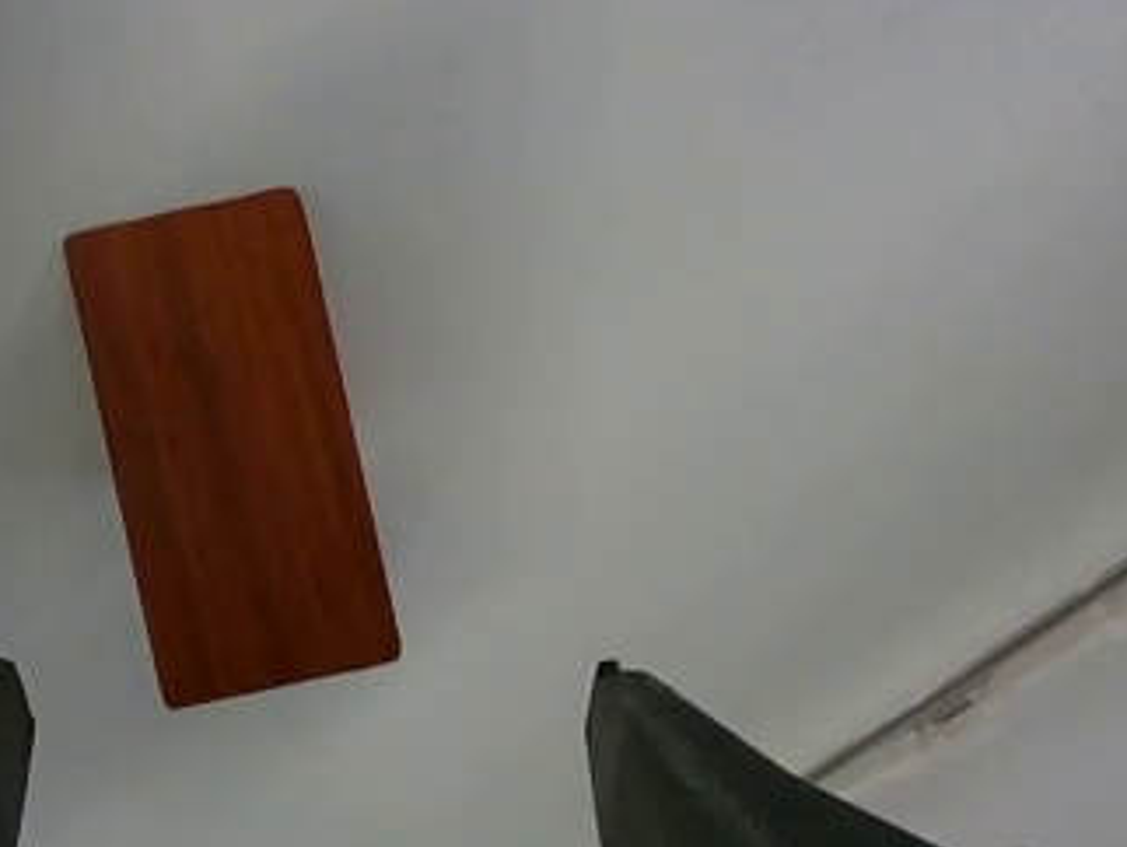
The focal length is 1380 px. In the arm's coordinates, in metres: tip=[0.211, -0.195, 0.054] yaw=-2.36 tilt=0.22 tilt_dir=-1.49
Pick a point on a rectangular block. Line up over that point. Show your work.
Rectangular block: at (215, 365)
Going straight down, the gripper lands at: (278, 554)
Gap right in the image ≈ -0.005 m
Gap up in the image ≈ 0.016 m
Image right, in the arm's axes = (cos(yaw), sin(yaw)) = (cos(-2.36), sin(-2.36)) = (-0.710, -0.704)
Image up, in the arm's axes = (-sin(yaw), cos(yaw)) = (0.704, -0.710)
Move = gap right × image right + gap up × image up = -0.005 × (-0.710, -0.704) + 0.016 × (0.704, -0.710) = (0.015, -0.008) m
New position = tip + move = (0.211, -0.195) + (0.015, -0.008) = (0.226, -0.203) m
Length of the move = √(0.015² + (-0.008)²) = 0.017 m
Lined up to begin with (within 0.02 m)? 0.017 < 0.02, so yes
